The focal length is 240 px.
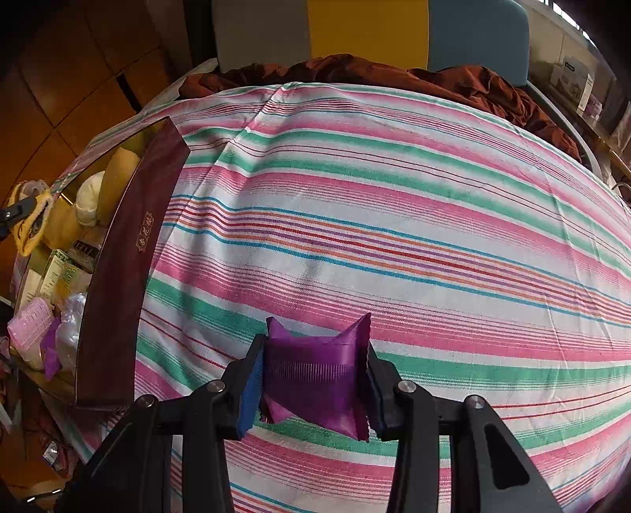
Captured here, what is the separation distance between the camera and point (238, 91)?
283 mm

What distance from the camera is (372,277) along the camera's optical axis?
0.140m

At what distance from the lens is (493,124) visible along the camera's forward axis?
0.205m

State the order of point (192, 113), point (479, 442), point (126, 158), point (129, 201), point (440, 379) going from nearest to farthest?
1. point (479, 442)
2. point (440, 379)
3. point (129, 201)
4. point (126, 158)
5. point (192, 113)

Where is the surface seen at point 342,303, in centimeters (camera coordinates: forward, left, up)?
(13.5, -1.8, -1.6)

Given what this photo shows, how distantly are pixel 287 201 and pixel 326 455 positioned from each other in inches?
6.45

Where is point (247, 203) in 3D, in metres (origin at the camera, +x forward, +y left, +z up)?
(0.177, 0.048, 0.056)

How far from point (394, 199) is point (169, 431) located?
7.34 inches

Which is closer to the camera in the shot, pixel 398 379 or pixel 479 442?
pixel 479 442

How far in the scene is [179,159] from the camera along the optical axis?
8.05 inches

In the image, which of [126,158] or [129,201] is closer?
[129,201]

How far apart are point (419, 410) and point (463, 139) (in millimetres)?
263

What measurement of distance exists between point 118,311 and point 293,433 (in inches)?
5.29

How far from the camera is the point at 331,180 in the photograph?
0.176 meters

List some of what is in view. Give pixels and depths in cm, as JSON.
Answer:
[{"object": "striped bedsheet", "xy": [394, 236], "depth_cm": 15.0}]

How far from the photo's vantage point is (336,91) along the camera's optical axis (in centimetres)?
24.1

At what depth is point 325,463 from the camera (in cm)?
9.8

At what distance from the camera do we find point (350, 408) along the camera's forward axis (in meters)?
0.093
